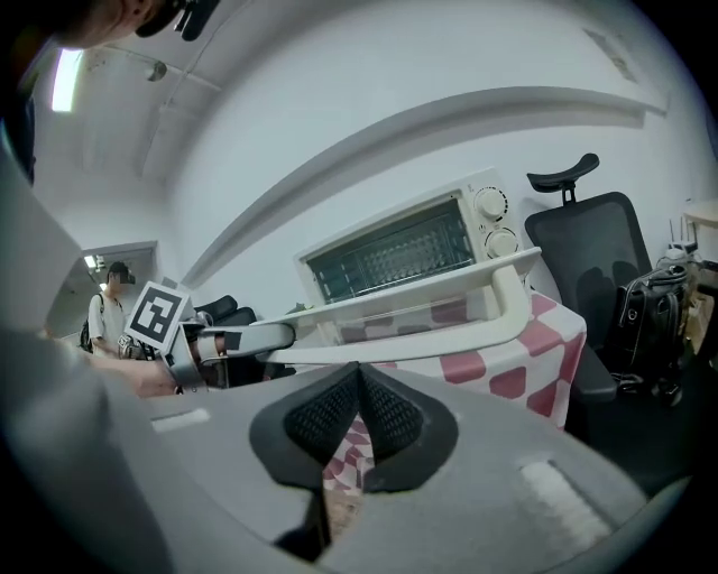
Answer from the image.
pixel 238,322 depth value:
107.6 cm
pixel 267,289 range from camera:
113.3 cm
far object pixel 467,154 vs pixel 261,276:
Pixel 261,276
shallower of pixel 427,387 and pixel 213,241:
Pixel 427,387
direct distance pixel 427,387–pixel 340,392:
4.6 cm
